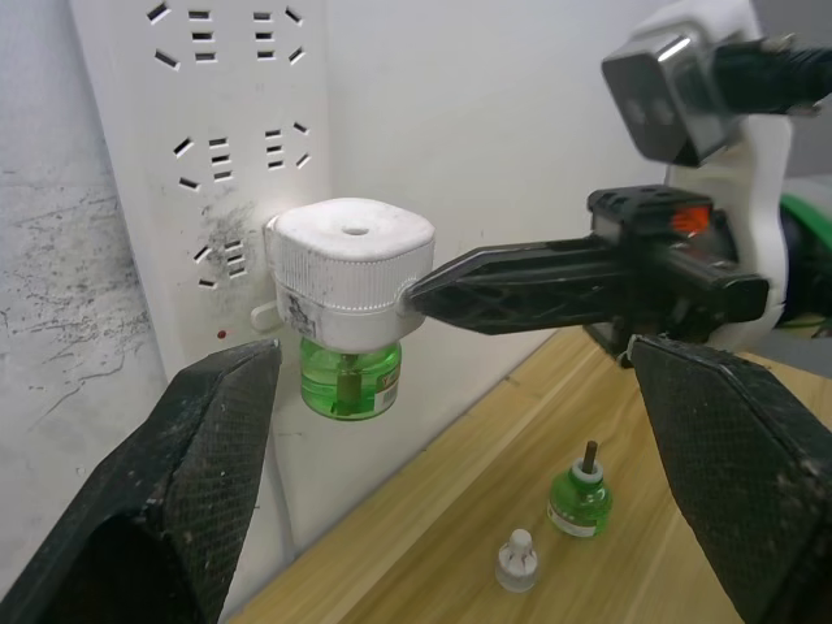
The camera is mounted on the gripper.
What width must the gripper clear to close on the small green bottle at (579,494) in m?
=> Probably around 0.044 m.
longest dimension the small green bottle at (579,494)
(Unit: m)
=> around 0.073 m
How far into the scene is the small green bottle at (579,494), counting from the camera in m?
=> It's 0.382 m away.
